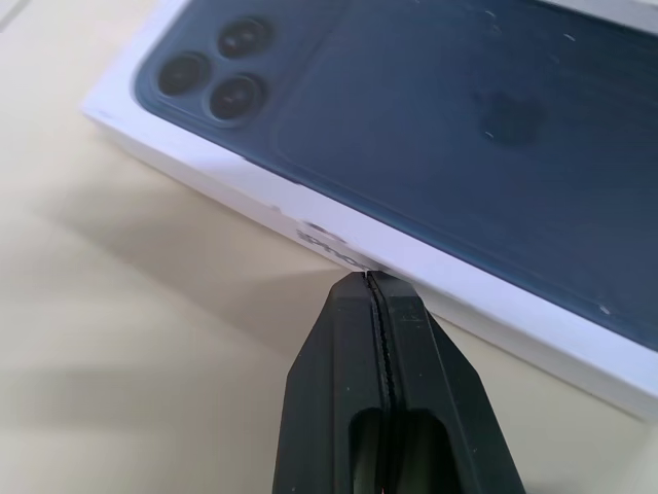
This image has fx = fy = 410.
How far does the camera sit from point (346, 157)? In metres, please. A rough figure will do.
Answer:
0.09
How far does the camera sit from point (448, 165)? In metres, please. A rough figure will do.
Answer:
0.09
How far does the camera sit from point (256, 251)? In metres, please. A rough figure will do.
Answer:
0.11
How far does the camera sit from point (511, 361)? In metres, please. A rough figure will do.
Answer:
0.10
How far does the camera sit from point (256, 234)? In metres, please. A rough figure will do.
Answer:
0.11
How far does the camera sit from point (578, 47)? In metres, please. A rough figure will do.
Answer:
0.09
